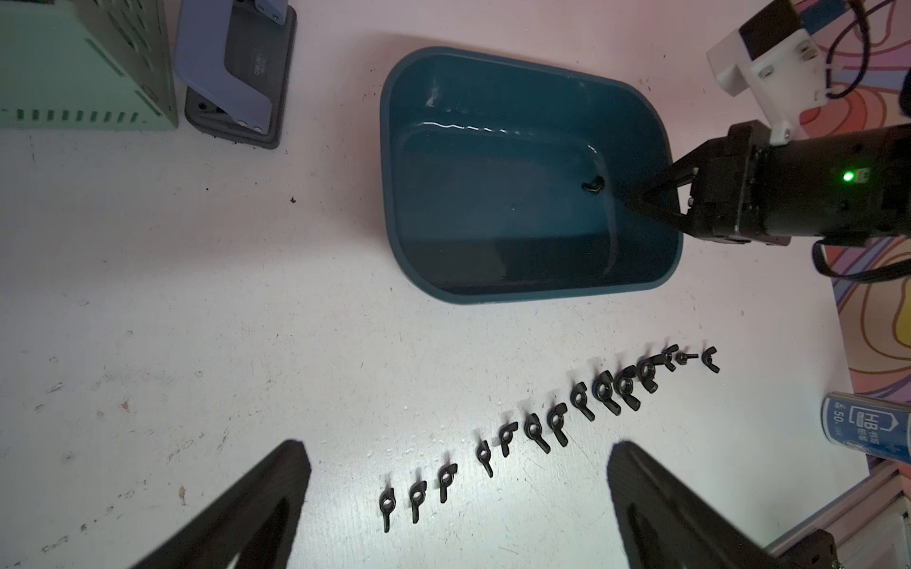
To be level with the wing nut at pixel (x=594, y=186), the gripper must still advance 26.5 centimeters.
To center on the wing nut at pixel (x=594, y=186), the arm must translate right.
